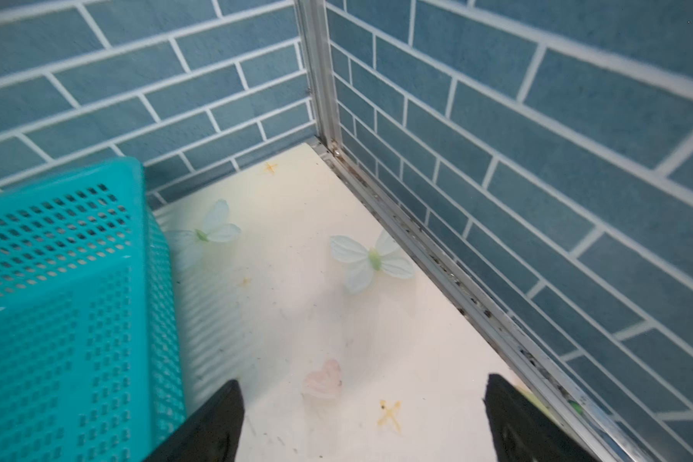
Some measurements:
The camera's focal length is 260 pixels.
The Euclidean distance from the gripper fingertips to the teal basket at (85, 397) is 331 mm.
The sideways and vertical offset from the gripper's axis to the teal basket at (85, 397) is 273 mm to the left and 159 mm down.
